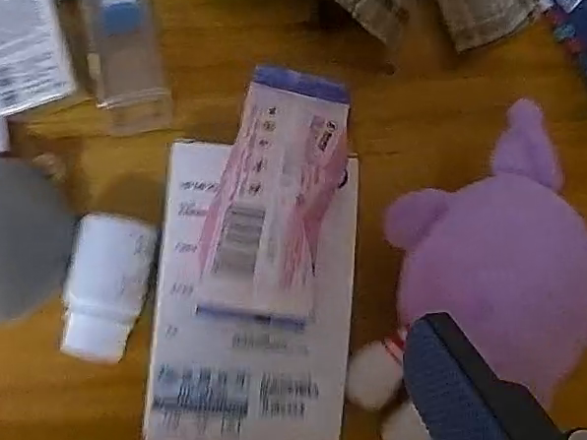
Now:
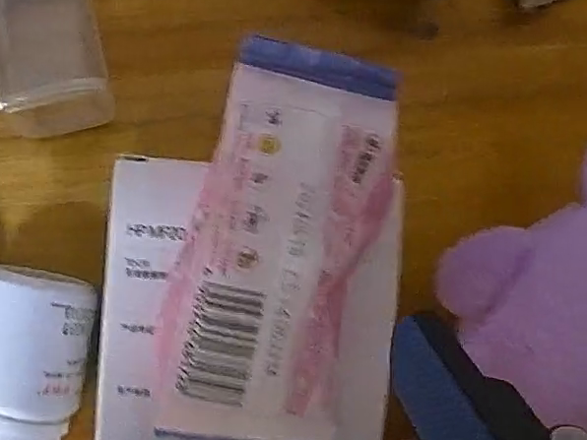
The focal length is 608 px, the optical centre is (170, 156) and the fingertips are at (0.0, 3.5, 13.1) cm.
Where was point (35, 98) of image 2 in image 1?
[121, 105]
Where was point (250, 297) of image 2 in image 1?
[256, 220]
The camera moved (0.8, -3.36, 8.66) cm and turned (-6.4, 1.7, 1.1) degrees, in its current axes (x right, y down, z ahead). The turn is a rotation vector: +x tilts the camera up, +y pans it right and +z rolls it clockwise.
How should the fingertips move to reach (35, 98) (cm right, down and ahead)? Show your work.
Match in image 1: (121, 105)
Lens distortion: small
With the camera's turn undone = (121, 105) rotated by (6.4, -1.7, -1.1) degrees = (100, 37)
Shift in x = 100 - 35 = 65 px
Pixels from centre = 100 - 170 = -70 px
Depth = (focal length * move right - pixels from centre * move ahead) / shift = (608 * 0.8 - (-70) * 8.66) / 65 = (486.4 - (-606.2)) / 65 = 1092.6 / 65 = 16.8 cm
Right of the camera = (x - centre x) * depth / focal length = (35 - 170) * 16.8 / 608 = -3.7 cm
Down from the camera = (y - centre y) * depth / focal length = (98 - 156) * 16.8 / 608 = -1.6 cm
Offset = (right, down, depth) - fingertips = (-3.7, -1.6, 16.8) - (0.0, 3.5, 13.1) = (-3.7, -5.1, 3.7) cm
Between the fingers? no
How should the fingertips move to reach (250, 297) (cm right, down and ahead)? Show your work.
Match in image 1: (256, 220)
Lens distortion: small
With the camera's turn undone = (256, 220) rotated by (6.4, -1.7, -1.1) degrees = (238, 150)
Shift in y = 150 - 297 = -147 px
Pixels from centre = 150 - 156 = -6 px
Depth = (focal length * move down - pixels from centre * move ahead) / shift = (608 * (-3.36) - (-6) * 8.66) / (-147) = (-2042.88 - (-51.96)) / (-147) = -1990.92 / (-147) = 13.5 cm
Right of the camera = (x - centre x) * depth / focal length = (250 - 170) * 13.5 / 608 = 1.8 cm
Down from the camera = (y - centre y) * depth / focal length = (297 - 156) * 13.5 / 608 = 3.1 cm
Offset = (right, down, depth) - fingertips = (1.8, 3.1, 13.5) - (0.0, 3.5, 13.1) = (1.8, -0.4, 0.4) cm
Between the fingers? yes
